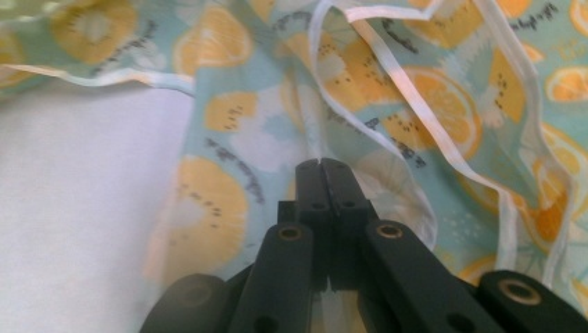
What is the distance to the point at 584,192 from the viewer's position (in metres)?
0.089

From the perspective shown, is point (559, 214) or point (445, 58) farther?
point (445, 58)

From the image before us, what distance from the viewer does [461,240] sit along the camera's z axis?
3.62 inches

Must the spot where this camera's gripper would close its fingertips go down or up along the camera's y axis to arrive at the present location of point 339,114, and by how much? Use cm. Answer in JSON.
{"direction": "up", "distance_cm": 2.8}

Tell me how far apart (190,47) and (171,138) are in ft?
0.170

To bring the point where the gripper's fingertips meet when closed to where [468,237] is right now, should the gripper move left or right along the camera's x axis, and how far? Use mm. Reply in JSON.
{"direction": "right", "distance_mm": 45}

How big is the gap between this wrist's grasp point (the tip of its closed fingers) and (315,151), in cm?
1.3

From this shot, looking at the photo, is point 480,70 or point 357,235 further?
point 480,70

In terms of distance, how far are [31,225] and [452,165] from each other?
175 mm

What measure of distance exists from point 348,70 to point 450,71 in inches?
1.66

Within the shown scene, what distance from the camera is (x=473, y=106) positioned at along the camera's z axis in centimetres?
11.7

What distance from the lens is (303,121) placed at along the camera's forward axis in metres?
0.124

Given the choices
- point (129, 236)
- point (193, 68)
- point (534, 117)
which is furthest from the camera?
point (193, 68)

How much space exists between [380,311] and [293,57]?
11.8 cm

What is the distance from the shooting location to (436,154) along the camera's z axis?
10.6cm

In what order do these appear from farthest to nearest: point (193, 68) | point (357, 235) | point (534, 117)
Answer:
1. point (193, 68)
2. point (534, 117)
3. point (357, 235)

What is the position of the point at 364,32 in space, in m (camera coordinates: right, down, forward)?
(0.032, -0.061, 0.138)

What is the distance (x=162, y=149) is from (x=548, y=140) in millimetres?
149

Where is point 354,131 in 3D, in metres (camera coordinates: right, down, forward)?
(0.023, -0.013, 0.117)

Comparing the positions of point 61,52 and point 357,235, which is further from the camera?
point 61,52

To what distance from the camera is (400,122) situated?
0.115 m

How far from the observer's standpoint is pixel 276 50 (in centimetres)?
14.7

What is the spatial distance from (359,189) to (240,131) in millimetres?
52

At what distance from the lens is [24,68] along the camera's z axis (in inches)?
6.18

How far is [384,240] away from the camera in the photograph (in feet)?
0.223

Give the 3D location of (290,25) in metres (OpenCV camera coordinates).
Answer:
(-0.002, -0.071, 0.152)

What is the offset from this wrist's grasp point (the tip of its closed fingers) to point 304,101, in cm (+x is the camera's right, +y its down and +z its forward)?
(-0.4, -3.4, 1.8)
